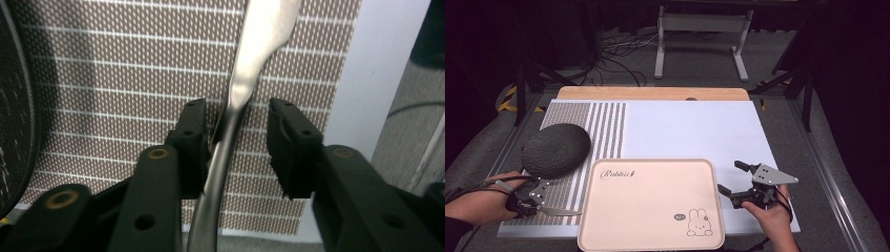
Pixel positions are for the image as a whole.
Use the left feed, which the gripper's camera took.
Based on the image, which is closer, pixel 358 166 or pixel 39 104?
pixel 358 166

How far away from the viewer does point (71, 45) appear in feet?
0.335

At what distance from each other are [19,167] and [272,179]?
0.123 metres

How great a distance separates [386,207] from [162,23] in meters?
0.100

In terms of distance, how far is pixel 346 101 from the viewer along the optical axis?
4.19 inches

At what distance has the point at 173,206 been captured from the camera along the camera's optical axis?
0.174ft

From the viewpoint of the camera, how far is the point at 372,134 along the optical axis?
11.2cm

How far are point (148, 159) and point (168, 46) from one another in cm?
5.6

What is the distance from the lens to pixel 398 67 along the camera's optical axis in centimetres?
10.0

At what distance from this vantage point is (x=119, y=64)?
10.5cm

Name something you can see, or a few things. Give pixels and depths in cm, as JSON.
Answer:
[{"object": "knife", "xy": [262, 36], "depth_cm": 9.5}]

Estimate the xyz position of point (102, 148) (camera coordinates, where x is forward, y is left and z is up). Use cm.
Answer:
(12.2, 6.5, -1.2)

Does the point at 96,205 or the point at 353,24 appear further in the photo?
the point at 353,24

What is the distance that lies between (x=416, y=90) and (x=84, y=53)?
152 mm

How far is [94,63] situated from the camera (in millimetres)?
105

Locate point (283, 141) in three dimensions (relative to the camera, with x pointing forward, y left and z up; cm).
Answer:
(8.0, -2.2, -0.5)

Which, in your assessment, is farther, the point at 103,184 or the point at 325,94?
the point at 103,184

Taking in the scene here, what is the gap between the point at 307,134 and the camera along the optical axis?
75 mm
